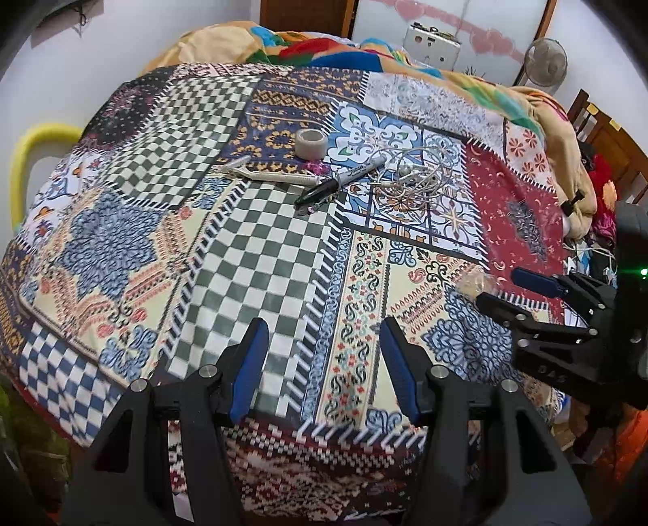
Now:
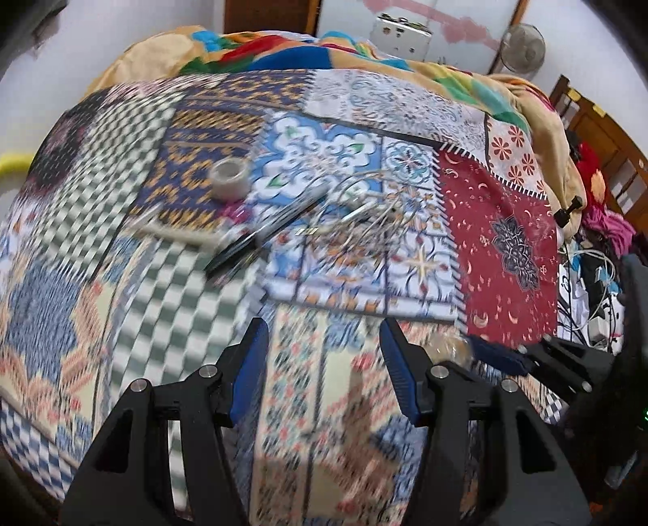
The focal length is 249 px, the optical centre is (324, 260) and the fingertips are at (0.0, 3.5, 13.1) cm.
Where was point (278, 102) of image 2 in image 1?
[341, 94]
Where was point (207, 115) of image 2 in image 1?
[283, 97]
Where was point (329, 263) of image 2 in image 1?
[389, 208]
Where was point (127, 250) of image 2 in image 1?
[217, 187]
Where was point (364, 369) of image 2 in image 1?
[417, 281]
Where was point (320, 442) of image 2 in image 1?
[386, 334]
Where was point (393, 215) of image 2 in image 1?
[433, 182]
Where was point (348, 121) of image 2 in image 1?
[397, 114]
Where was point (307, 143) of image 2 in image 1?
[365, 127]
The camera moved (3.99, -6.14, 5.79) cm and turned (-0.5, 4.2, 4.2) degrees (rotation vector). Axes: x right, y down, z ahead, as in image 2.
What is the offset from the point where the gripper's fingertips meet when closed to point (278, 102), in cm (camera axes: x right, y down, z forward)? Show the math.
Same point in image 1: (341, 94)
Lens distortion: too large to triangulate
Estimated depth ≈ 25.3 cm
Right of the camera ≈ -5.6 cm
Down from the camera ≈ -19.1 cm
Offset = (right, down, depth) - fingertips = (-5.6, -19.1, 25.3) - (0.0, 3.5, 13.1) = (-5.6, -22.6, 12.2) cm
If I closed now, would that point be between the fingertips? no
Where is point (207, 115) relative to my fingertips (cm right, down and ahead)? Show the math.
Same point in image 1: (283, 97)
Lens distortion: too large to triangulate
Estimated depth ≈ 23.3 cm
Right of the camera ≈ -13.8 cm
Down from the camera ≈ -17.1 cm
Offset = (right, down, depth) - fingertips = (-13.8, -17.1, 23.3) - (0.0, 3.5, 13.1) = (-13.8, -20.6, 10.2) cm
If I closed now, would that point be between the fingertips? no
